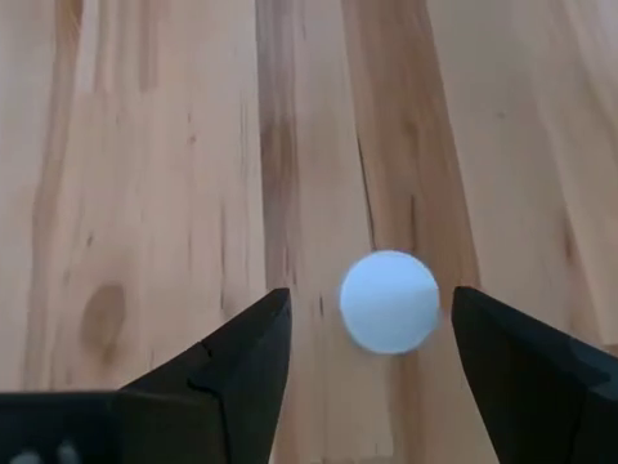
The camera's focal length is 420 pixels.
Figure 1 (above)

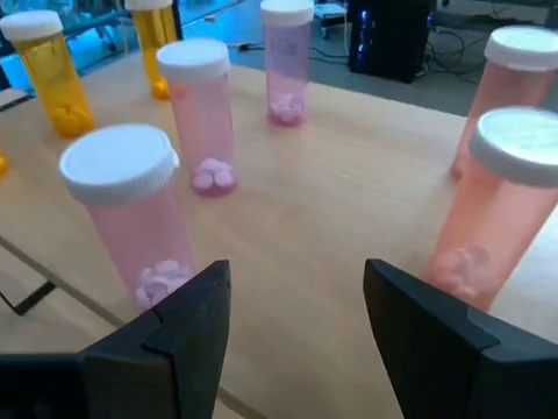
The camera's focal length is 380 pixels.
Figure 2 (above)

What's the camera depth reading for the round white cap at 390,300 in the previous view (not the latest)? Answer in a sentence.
The z-distance from the camera to the round white cap at 390,300 in the previous view (not the latest) is 0.106 meters.

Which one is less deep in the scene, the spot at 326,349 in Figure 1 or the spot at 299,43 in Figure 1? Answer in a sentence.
Comparing the spot at 326,349 in Figure 1 with the spot at 299,43 in Figure 1, the nearer to the camera is the spot at 326,349 in Figure 1.

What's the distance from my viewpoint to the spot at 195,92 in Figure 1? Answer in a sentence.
The spot at 195,92 in Figure 1 has a depth from the camera of 0.203 meters.

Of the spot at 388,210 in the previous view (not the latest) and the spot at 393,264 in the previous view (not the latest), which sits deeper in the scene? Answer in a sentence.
Of the spot at 388,210 in the previous view (not the latest) and the spot at 393,264 in the previous view (not the latest), the one farther from the camera is the spot at 388,210 in the previous view (not the latest).

